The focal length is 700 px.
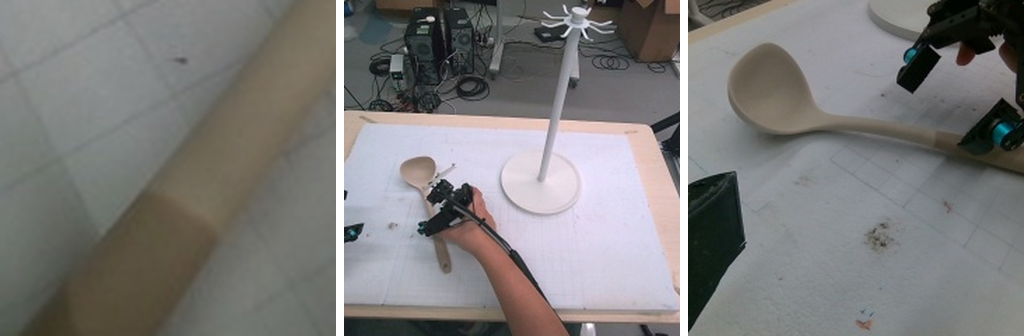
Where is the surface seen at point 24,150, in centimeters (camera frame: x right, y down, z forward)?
(-2.6, -0.3, 12.8)

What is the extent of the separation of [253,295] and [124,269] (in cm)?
2.4

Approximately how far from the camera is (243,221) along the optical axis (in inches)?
4.75

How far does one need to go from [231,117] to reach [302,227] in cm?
2.2

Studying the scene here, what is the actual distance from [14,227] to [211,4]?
0.181ft

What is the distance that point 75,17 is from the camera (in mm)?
135

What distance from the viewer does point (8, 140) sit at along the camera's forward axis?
5.08 inches

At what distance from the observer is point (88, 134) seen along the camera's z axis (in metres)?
0.128

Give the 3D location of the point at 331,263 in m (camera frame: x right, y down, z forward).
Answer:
(0.027, 0.016, 0.117)

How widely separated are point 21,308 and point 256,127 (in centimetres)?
5.0

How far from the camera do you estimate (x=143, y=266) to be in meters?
0.105

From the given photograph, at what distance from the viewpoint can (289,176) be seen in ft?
0.400

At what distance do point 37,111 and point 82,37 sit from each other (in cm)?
1.7

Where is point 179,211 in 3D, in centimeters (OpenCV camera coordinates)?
(0.2, 0.6, 10.6)

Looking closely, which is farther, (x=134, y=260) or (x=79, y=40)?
(x=79, y=40)

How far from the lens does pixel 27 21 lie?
136 millimetres

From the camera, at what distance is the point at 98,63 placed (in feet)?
0.432

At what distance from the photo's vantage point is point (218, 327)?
0.116 metres

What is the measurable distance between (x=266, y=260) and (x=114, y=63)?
4.6cm
